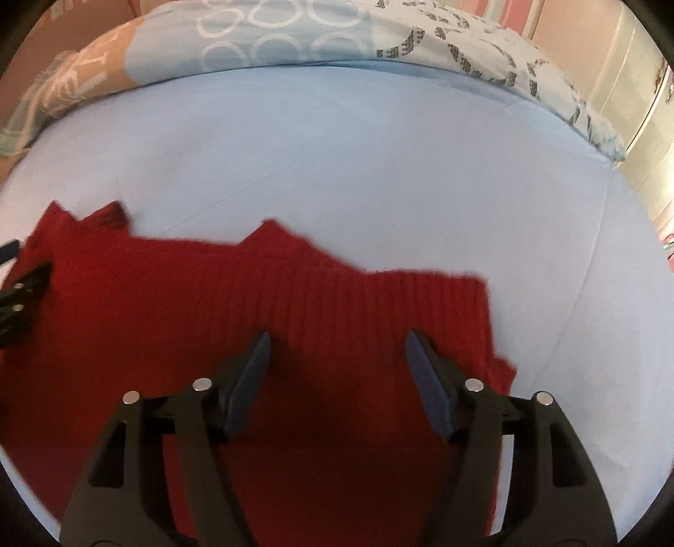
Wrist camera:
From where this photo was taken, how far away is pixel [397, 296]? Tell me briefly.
From the lens, pixel [397, 296] is about 123 millimetres away.

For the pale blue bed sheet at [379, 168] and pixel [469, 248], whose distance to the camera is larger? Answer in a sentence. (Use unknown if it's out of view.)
Of the pale blue bed sheet at [379, 168] and pixel [469, 248], the one with the larger depth is the pale blue bed sheet at [379, 168].

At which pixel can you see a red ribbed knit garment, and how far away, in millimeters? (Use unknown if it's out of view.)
[295, 337], 111 millimetres

